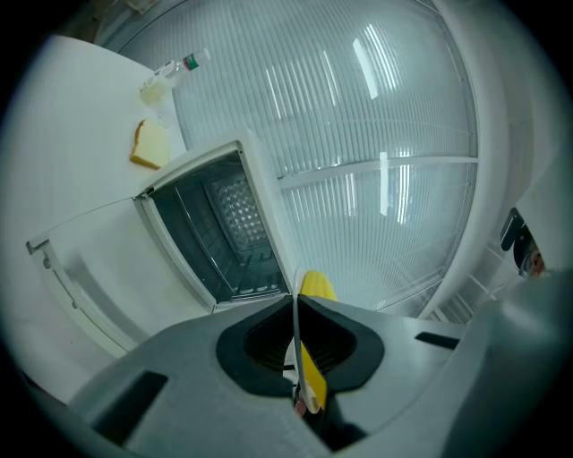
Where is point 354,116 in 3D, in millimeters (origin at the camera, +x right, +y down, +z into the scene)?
(219, -384, 354)

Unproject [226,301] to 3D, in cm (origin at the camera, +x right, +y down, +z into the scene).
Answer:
(-17.2, 20.0, 32.5)

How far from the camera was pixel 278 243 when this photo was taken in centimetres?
25.2

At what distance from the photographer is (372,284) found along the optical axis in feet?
2.435

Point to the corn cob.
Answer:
[313, 286]

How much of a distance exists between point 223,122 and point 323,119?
0.330 metres

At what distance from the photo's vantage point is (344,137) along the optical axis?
38.8 cm

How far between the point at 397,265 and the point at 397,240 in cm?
20.3

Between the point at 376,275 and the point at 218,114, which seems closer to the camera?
the point at 218,114

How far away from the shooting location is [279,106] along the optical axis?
13.37 inches

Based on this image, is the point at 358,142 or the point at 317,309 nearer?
the point at 317,309

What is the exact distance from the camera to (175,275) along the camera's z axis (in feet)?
0.869

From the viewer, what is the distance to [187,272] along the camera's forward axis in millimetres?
281

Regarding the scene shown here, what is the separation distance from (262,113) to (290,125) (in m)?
0.099

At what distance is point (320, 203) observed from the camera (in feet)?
1.628

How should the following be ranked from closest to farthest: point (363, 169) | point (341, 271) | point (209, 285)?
1. point (209, 285)
2. point (363, 169)
3. point (341, 271)

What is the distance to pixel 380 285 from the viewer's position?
75.8cm

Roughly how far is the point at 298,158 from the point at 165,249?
46.2cm
